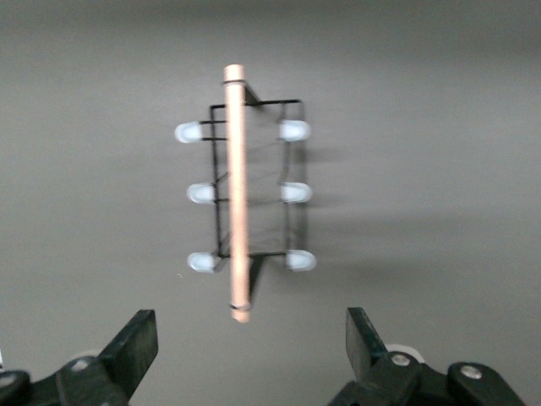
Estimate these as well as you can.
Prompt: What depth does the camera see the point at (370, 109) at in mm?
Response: The point at (370, 109) sits about 461 millimeters away.

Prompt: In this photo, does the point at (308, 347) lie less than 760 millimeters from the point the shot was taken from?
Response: yep

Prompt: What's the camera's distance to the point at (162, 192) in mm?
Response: About 501 millimeters from the camera.

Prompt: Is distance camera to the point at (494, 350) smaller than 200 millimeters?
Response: nope

